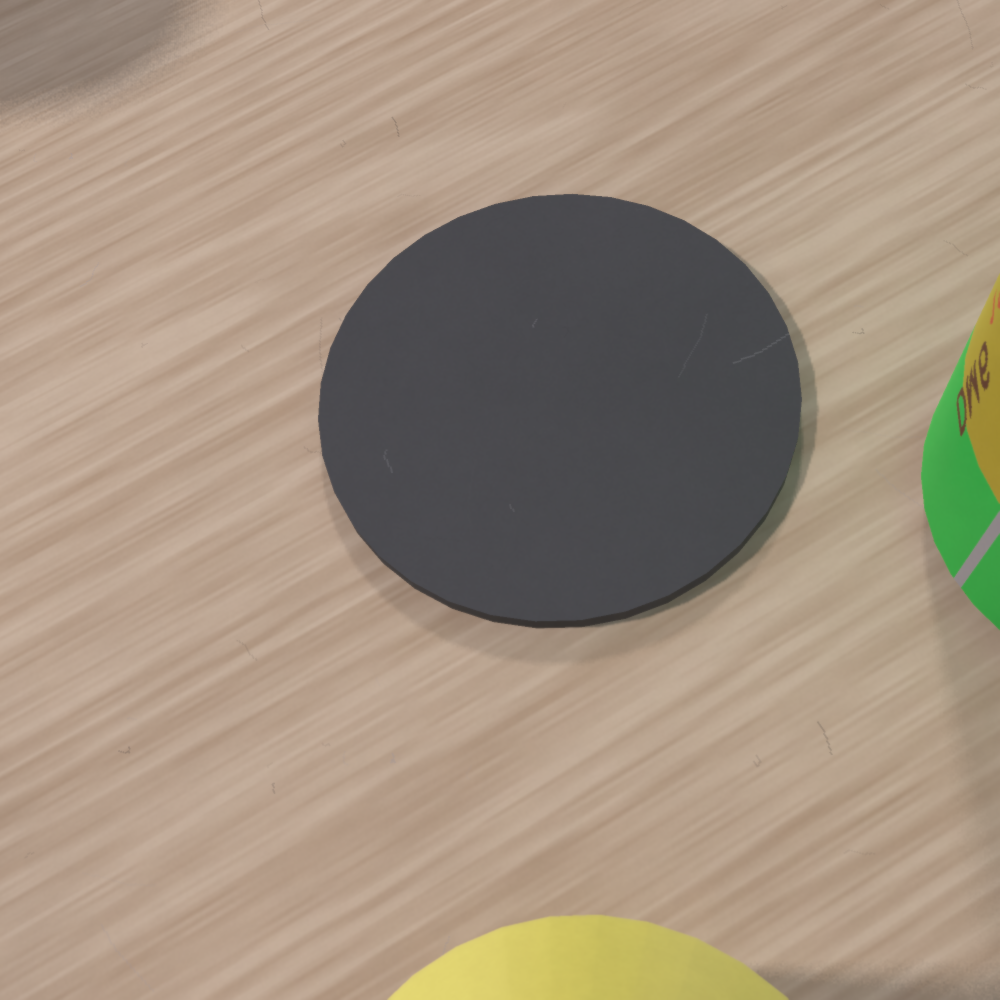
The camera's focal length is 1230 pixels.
<question>From the camera, how far is the spot at pixel 623,493, in cm? Tell me briefly.</question>
<answer>Maybe 21.8 centimeters.</answer>
<question>From the camera, how far is the coaster at 560,410, in cm? Tell me briefly.</question>
<answer>Maybe 22.6 centimeters.</answer>
<question>From the camera, how far is the spot at pixel 413,508, in cm? Tell me briefly.</question>
<answer>Maybe 22.1 centimeters.</answer>
